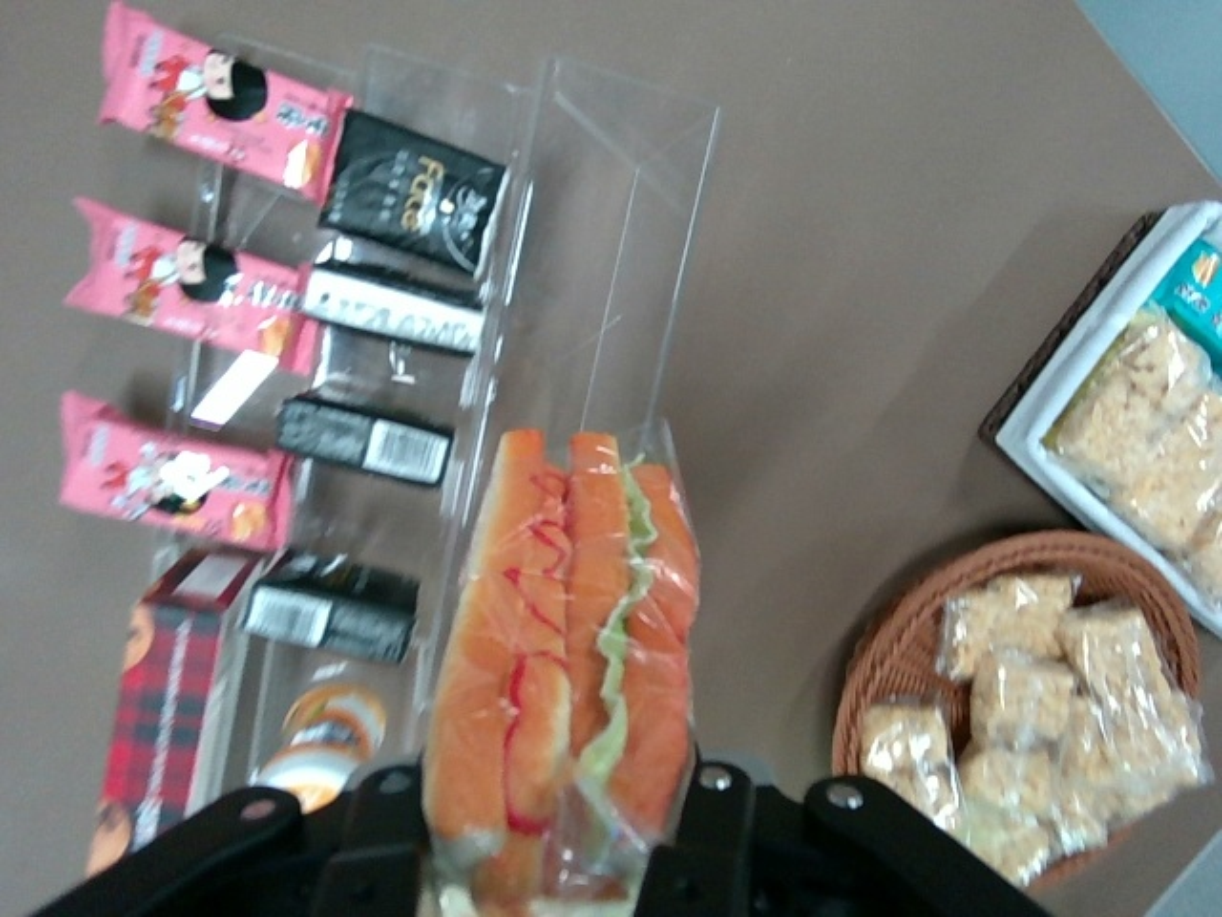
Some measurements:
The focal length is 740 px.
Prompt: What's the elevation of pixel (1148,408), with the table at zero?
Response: 2.8 in

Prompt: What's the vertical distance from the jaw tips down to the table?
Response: 13.1 in

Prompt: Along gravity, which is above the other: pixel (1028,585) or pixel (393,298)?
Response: Pixel (393,298)

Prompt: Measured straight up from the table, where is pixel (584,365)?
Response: 0.0 in

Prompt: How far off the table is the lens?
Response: 18.6 in

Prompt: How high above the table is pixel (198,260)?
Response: 2.7 in

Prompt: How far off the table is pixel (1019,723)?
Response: 3.0 in

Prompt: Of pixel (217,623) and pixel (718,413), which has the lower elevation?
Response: Pixel (718,413)

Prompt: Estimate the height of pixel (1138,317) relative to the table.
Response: 2.2 in

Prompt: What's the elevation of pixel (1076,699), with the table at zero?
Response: 2.7 in

